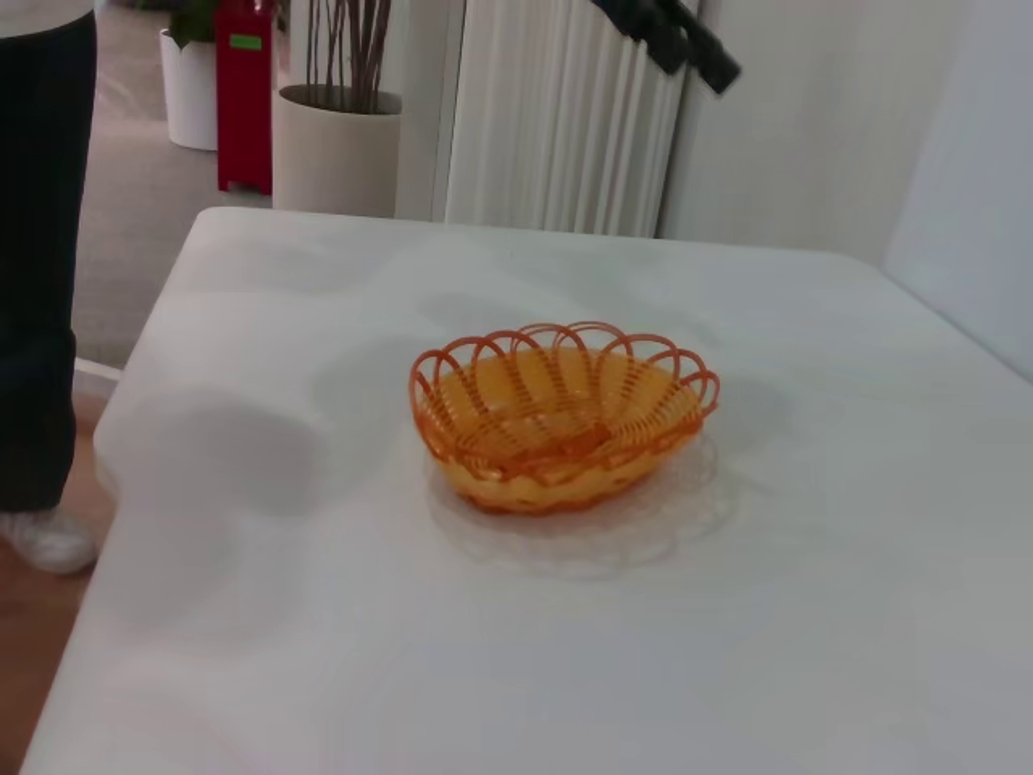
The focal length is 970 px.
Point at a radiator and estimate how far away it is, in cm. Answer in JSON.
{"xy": [557, 113], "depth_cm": 161.2}
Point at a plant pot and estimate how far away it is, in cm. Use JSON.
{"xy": [330, 146], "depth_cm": 213.8}
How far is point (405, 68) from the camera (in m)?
2.075
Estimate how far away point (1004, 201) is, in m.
0.737
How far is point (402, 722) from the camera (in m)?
0.342
